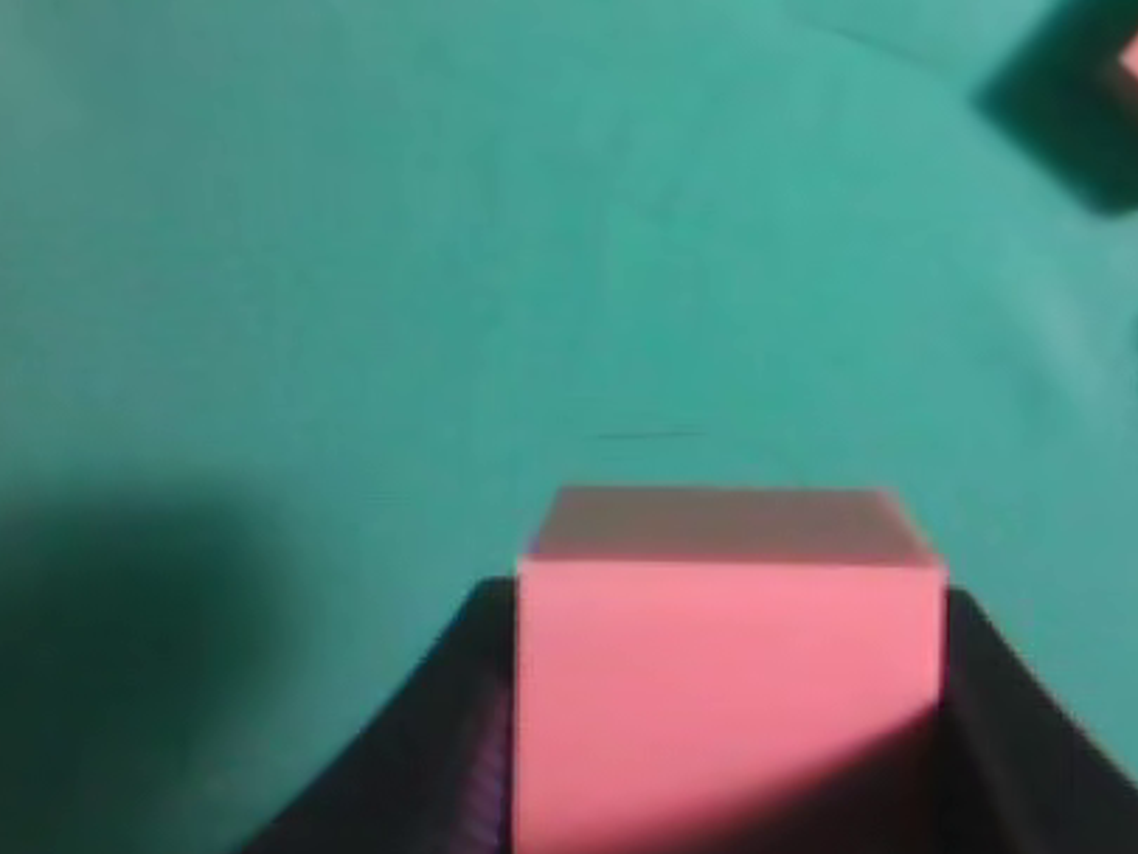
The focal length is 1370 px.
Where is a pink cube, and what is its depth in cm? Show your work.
Location: (729, 686)
Endpoints: (515, 726), (931, 732)
Span in the image = sqrt((931 - 515)**2 + (732 - 726)**2) = 416 px
Physical span ~ 2.9 cm
Depth = focal length * physical span / span in the image = 1370 * 2.9 / 416 = 9.6 cm
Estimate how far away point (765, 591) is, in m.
0.10
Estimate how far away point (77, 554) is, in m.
0.27
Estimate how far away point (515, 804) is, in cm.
9.9
